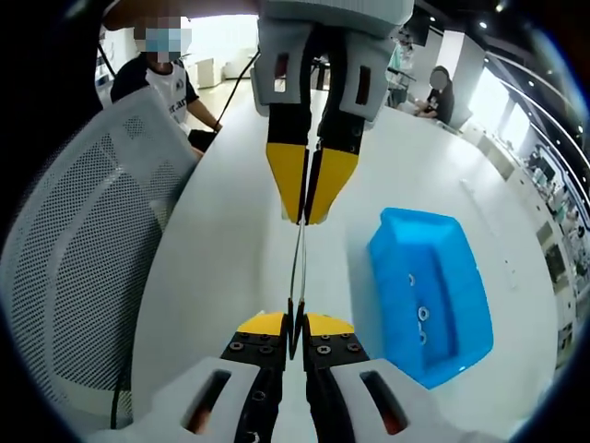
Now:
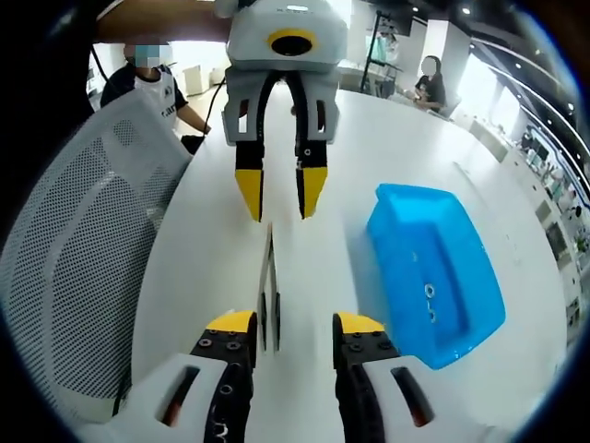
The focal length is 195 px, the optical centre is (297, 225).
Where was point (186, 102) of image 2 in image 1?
[197, 97]
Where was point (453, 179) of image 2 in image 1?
[457, 198]
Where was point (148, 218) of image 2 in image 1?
[154, 218]
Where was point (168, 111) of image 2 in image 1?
[178, 104]
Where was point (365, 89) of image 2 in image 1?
hidden
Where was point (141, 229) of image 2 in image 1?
[146, 229]
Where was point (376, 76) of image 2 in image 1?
[389, 83]
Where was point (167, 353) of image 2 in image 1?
[168, 355]
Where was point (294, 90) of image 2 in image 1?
moved
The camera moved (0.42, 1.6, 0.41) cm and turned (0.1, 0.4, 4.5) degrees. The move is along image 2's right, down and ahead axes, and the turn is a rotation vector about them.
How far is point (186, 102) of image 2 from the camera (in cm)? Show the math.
Same point in image 1: (197, 97)
Lens distortion: too large to triangulate
Depth by eye ≈ 62.8 cm
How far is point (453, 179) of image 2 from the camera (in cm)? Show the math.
Same point in image 1: (457, 198)
Lens distortion: too large to triangulate
Depth by eye ≈ 29.8 cm
